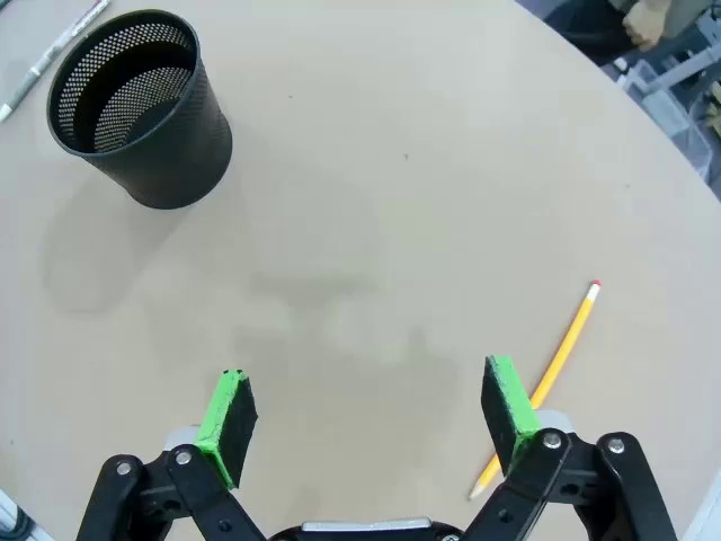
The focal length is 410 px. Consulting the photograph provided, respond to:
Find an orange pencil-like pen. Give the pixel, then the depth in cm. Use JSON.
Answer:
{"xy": [551, 366], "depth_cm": 26.8}

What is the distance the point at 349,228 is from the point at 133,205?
14.4 centimetres

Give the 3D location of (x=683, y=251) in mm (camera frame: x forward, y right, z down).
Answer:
(305, 310, -26)

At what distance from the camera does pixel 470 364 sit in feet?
0.862

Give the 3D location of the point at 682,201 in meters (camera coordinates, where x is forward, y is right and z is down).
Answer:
(0.311, 0.319, -0.077)

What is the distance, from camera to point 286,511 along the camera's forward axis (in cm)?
23.6

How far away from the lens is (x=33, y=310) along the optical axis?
21.7cm

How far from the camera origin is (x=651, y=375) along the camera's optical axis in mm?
289

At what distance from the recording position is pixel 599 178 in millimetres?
293

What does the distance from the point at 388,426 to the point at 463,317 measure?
87mm

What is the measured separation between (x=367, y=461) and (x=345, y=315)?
98mm

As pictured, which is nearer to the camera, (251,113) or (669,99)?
(251,113)

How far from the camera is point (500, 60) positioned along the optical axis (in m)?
0.288

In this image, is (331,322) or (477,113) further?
(477,113)

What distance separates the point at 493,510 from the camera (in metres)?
0.071

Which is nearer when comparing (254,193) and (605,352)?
(254,193)

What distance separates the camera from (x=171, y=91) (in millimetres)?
230

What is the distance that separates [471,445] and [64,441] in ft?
0.939
